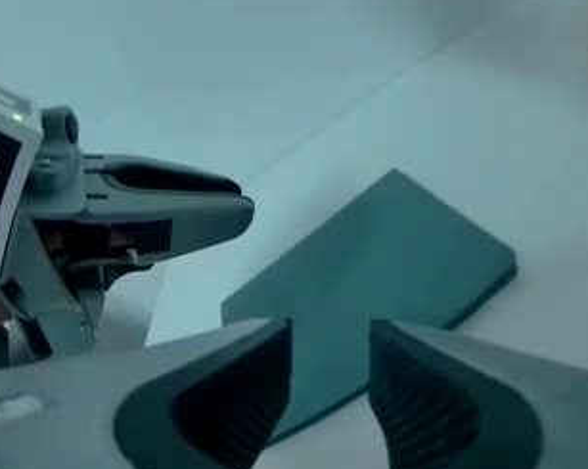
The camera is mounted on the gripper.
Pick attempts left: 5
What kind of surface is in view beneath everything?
A plain, pale flat surface
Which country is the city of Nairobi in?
Nairobi is in Kenya.
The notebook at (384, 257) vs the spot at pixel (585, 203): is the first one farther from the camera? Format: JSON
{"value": true}
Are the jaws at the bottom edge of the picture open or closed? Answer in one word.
Open
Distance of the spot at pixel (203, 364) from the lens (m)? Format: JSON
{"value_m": 0.077}
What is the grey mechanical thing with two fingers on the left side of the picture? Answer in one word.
Gripper
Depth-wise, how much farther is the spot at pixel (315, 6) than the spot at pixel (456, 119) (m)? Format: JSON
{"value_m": 0.084}
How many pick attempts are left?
5 pick attempts
